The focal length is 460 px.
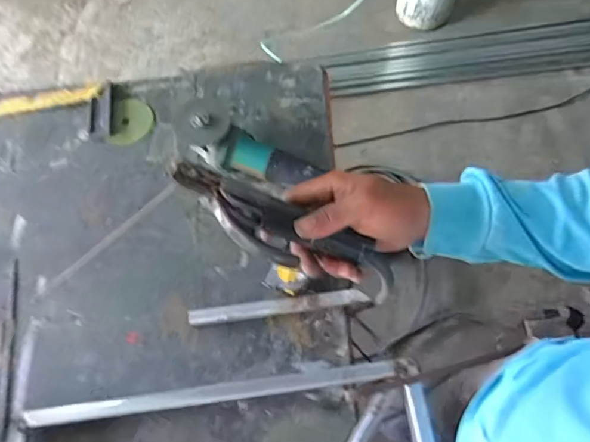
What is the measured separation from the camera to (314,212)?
1.297 ft

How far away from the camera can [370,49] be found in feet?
6.04

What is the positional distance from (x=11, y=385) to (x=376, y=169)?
4.170 feet

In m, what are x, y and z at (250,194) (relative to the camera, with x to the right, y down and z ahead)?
(-0.037, -0.022, 0.384)

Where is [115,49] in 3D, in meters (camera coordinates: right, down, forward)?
(-0.756, -0.721, 1.936)

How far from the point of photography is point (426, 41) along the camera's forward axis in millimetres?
1843

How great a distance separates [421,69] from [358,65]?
0.769 ft

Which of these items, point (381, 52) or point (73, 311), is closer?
point (73, 311)

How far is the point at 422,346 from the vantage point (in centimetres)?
133.1

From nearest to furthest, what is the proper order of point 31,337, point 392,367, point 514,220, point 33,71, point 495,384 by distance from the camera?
point 514,220
point 495,384
point 392,367
point 31,337
point 33,71

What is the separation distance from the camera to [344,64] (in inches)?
70.77

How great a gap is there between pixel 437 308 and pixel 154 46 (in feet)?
4.96

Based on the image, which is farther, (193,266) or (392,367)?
(193,266)

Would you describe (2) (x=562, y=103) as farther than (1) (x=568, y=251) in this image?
Yes

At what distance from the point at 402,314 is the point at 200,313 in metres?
0.83

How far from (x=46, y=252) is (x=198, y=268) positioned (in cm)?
26.8

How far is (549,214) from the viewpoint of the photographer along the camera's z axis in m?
0.40

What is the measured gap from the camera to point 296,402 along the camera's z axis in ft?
2.17

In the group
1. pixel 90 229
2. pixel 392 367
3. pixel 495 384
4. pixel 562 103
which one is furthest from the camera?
pixel 562 103

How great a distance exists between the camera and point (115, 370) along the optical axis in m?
0.69

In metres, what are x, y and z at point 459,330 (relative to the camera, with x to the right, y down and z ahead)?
(0.482, 0.323, 1.380)

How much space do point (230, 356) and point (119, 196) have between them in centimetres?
33.6

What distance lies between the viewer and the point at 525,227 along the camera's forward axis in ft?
1.34
